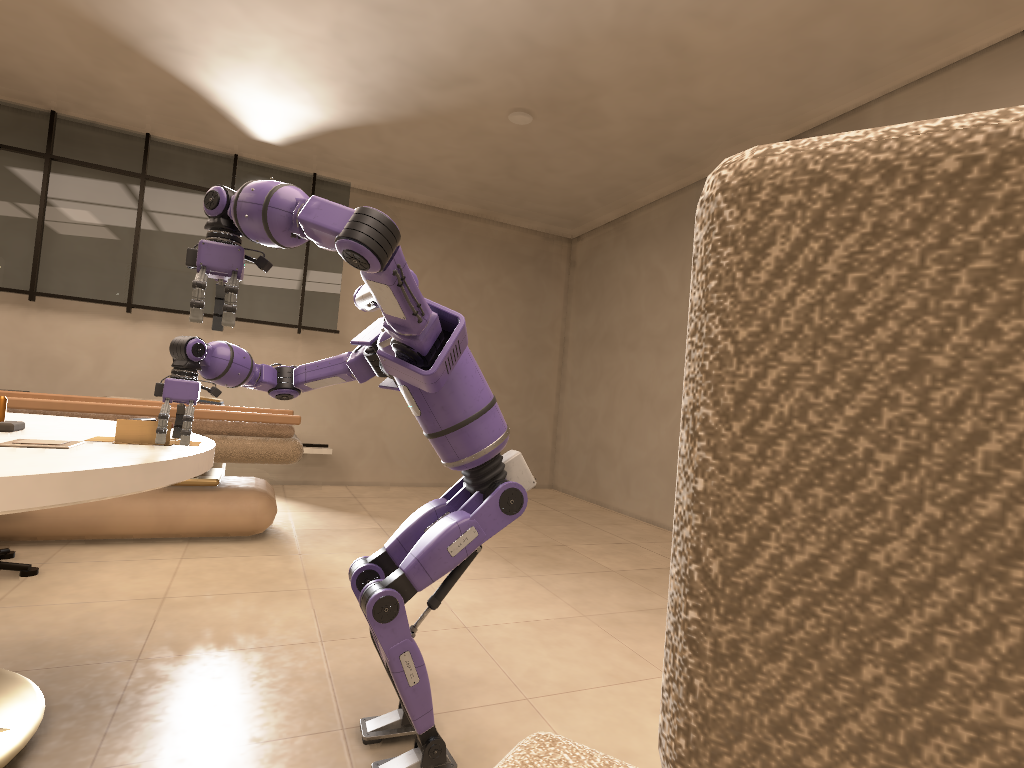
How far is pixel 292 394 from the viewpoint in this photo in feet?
5.76

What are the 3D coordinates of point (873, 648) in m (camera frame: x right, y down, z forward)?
(0.207, 0.151, 0.315)

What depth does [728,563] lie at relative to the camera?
0.36 meters

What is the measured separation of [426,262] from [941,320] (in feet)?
19.75

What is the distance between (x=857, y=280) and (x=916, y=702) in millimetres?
240

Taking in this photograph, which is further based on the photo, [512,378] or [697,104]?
[512,378]

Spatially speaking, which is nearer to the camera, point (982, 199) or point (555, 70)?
point (982, 199)

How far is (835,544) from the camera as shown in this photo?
0.33m

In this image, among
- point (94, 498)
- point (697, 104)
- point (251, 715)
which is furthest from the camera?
point (697, 104)

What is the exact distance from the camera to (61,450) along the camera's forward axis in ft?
3.98

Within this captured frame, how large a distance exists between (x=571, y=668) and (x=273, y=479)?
13.812 feet

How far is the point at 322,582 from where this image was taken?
279.6 cm

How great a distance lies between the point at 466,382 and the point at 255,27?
313.5cm

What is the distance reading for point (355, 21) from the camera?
124.66 inches

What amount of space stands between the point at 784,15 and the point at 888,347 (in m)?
3.36

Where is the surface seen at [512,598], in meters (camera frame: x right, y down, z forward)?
(0.003, 1.090, 2.796)

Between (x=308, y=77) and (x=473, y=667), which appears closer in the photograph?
(x=473, y=667)

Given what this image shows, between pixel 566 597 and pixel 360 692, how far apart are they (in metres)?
1.33

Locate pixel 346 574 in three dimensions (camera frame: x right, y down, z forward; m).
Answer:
(-0.887, 1.021, 2.948)

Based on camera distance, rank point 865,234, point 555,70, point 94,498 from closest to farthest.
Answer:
point 865,234
point 94,498
point 555,70

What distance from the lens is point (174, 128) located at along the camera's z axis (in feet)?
15.50

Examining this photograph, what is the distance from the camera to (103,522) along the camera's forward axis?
3087mm

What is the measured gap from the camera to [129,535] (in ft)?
10.43
